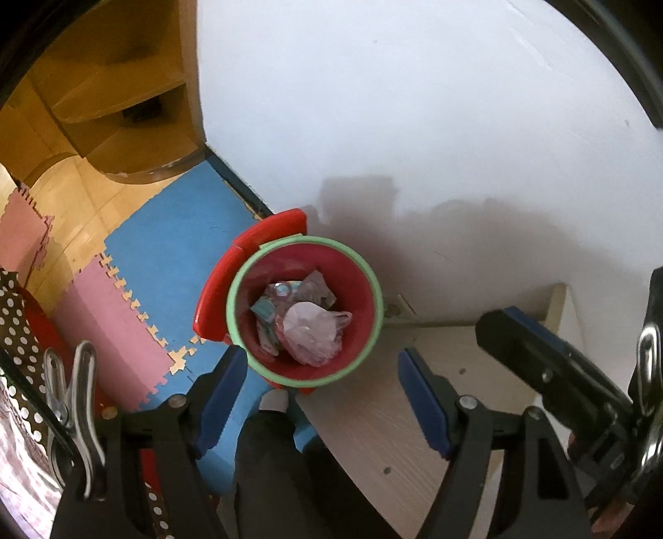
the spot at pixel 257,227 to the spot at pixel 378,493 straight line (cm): 45
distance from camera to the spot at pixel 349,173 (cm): 43
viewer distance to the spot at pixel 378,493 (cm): 26
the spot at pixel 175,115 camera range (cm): 66
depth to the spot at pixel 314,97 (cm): 33
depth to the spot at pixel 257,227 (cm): 40
